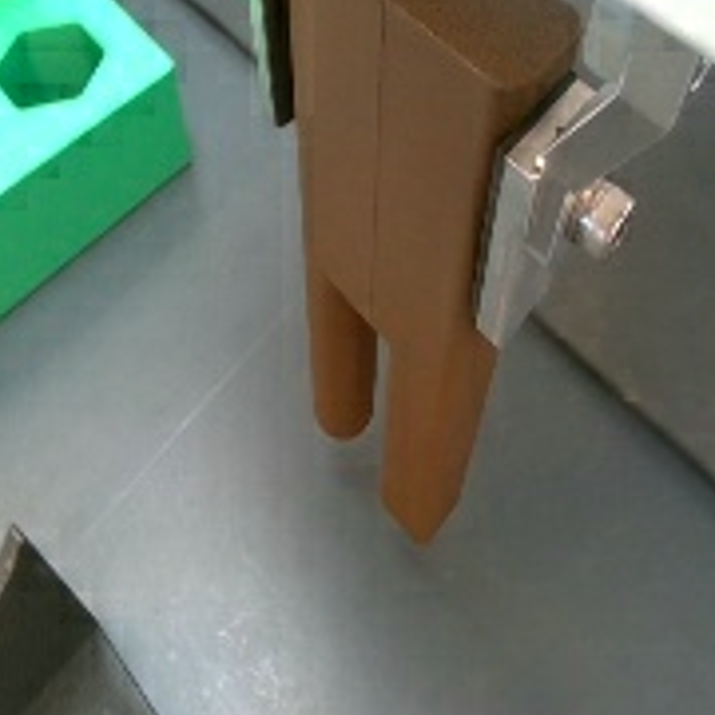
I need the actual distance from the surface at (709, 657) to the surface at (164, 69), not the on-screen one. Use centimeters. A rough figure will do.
31cm
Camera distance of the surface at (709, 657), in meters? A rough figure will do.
0.24m
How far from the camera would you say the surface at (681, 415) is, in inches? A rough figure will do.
11in
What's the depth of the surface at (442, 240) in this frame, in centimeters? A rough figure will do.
13cm
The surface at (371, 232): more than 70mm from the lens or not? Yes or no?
yes
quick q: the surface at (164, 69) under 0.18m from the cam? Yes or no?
no
